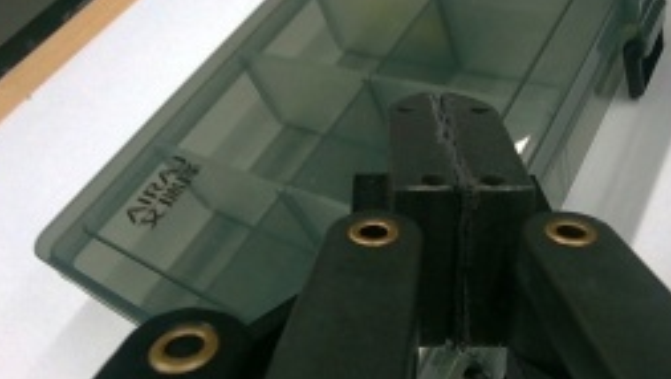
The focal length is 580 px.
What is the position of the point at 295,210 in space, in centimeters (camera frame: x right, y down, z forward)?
(-1.1, 0.6, 17.1)

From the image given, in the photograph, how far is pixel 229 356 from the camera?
0.206 ft

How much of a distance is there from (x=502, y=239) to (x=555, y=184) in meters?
0.089

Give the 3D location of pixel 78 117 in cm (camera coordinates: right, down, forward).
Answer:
(-13.6, -3.9, 32.3)

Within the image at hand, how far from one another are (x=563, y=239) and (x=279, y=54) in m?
0.181

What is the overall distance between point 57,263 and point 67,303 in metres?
0.058

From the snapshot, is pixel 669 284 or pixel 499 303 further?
pixel 669 284

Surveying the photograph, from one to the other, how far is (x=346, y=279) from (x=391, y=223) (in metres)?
0.013

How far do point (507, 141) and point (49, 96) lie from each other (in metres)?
0.321

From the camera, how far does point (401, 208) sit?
8.6 cm

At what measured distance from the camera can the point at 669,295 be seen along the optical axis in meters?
0.062

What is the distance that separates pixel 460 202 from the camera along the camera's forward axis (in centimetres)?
8.6

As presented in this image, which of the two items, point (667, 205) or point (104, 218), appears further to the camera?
point (104, 218)

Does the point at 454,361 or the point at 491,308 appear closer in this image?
the point at 491,308

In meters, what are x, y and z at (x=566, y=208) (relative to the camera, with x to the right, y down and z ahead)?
(0.074, 0.006, 0.178)

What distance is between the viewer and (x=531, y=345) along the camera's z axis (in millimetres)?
80

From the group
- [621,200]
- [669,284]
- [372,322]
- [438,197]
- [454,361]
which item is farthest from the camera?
[621,200]

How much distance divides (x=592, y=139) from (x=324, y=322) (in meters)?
0.156

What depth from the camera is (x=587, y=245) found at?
0.073 metres

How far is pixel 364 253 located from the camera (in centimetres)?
7.4

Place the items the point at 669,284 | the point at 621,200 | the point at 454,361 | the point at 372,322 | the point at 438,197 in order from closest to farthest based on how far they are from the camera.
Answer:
the point at 372,322 < the point at 438,197 < the point at 454,361 < the point at 669,284 < the point at 621,200

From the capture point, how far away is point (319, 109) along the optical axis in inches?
8.69

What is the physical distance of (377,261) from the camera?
7.3cm
